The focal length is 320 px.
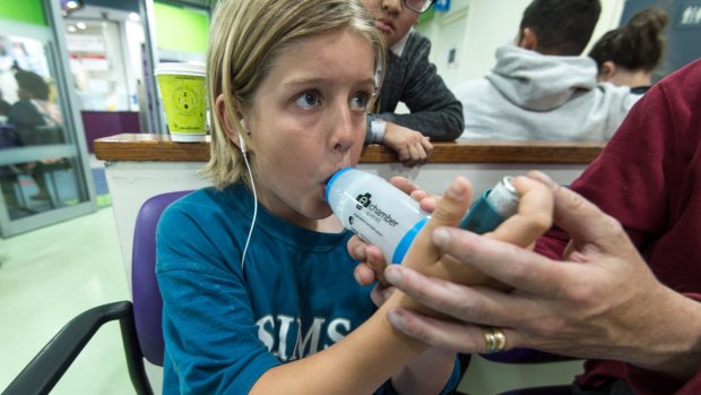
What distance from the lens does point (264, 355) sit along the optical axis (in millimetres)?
435

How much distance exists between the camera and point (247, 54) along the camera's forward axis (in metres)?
0.48

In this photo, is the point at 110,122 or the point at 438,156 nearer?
the point at 438,156

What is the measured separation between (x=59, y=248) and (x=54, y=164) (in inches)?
38.5

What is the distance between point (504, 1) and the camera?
3.09 m

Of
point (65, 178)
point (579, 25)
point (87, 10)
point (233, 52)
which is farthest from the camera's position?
point (87, 10)

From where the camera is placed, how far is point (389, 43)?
1.04 meters

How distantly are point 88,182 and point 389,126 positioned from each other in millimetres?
3223

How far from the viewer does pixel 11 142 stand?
247 cm

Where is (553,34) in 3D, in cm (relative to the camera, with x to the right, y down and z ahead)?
(82, -66, 129)

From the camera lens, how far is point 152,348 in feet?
2.21

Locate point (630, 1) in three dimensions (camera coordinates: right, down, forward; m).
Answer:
(1.96, -1.37, 2.25)

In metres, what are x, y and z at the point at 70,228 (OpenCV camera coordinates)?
(-2.27, 0.25, 2.60)

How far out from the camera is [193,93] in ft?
2.20

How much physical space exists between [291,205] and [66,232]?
2.90 metres

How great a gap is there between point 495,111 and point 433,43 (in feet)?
11.8

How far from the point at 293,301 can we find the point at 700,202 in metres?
0.74

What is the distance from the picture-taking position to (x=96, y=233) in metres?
2.50

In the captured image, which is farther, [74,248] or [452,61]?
[452,61]

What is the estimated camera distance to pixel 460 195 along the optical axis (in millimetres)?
269

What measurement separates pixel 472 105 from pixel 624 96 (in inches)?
23.7

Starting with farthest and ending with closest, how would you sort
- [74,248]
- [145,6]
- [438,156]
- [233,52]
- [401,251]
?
[145,6], [74,248], [438,156], [233,52], [401,251]

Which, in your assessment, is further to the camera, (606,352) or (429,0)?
(429,0)
